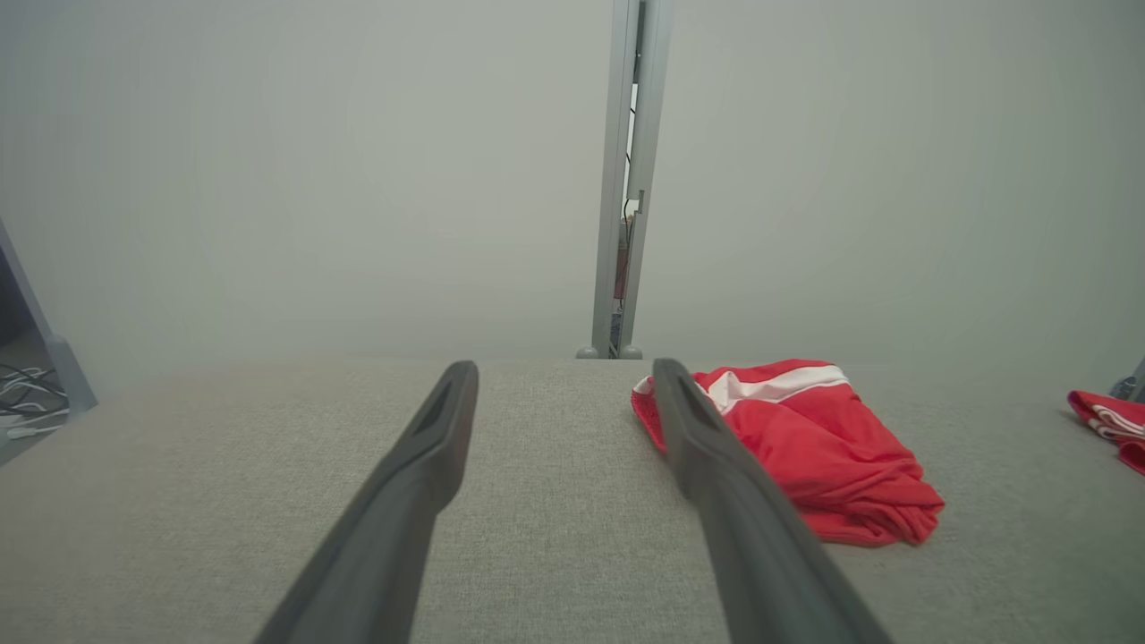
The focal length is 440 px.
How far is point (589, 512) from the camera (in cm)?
25.8
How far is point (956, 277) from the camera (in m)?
0.700
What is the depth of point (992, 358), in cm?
76.3
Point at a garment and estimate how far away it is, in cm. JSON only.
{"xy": [844, 470], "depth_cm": 24.0}
